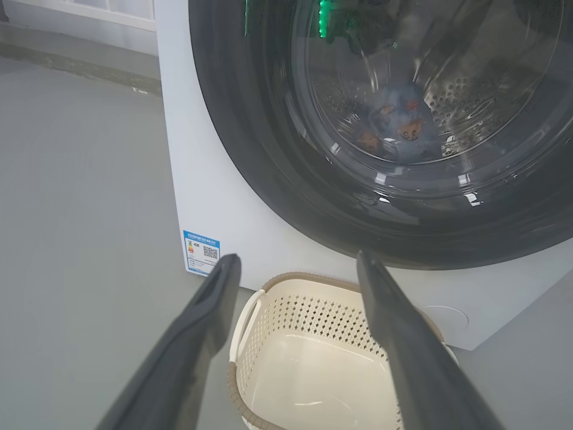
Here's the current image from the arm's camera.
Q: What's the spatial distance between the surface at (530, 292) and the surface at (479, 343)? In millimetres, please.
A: Around 158mm
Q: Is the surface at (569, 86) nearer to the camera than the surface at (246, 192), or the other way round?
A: The surface at (569, 86)
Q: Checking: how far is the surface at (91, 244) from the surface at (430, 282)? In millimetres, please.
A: Around 648mm
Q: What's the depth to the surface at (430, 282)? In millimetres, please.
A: Around 442mm
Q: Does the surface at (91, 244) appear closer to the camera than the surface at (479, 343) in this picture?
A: No
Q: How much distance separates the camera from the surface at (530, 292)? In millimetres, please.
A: Around 411mm
